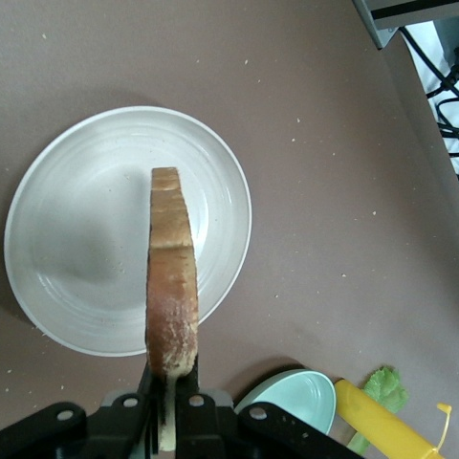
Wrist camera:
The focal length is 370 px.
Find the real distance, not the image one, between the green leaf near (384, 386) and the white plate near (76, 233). About 593mm
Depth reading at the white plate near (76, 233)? About 277mm
